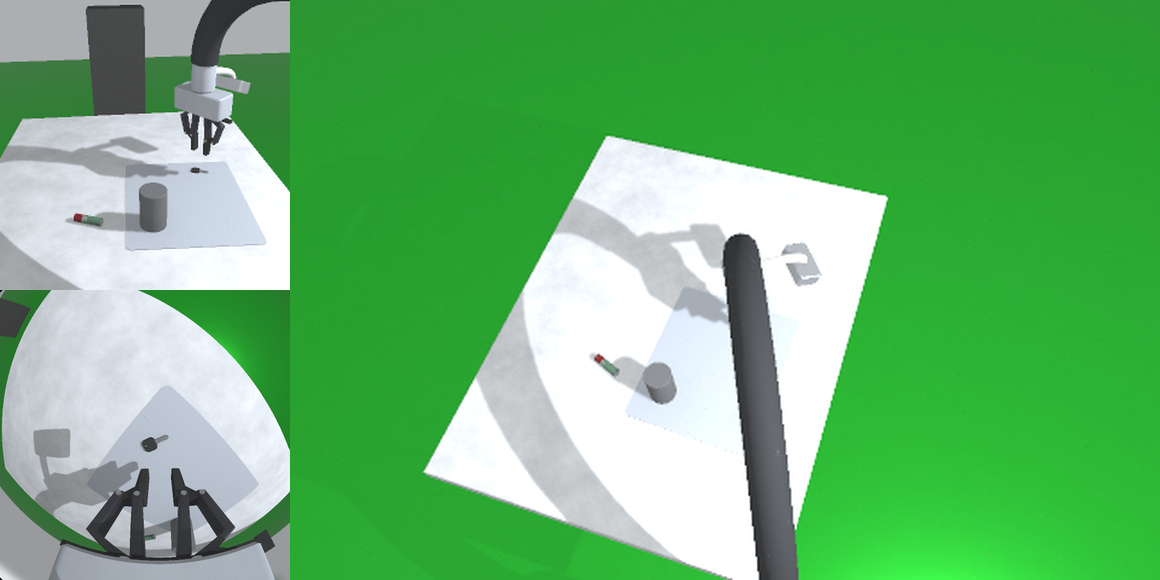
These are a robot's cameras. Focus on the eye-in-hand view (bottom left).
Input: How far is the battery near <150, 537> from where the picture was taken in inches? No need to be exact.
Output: About 10 inches.
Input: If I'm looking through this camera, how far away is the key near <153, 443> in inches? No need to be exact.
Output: About 7 inches.
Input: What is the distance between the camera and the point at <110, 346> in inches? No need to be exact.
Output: About 6 inches.
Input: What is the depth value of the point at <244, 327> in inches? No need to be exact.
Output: About 22 inches.
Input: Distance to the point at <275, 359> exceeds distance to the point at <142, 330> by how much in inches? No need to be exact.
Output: About 18 inches.
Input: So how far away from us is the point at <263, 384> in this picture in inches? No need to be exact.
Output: About 28 inches.
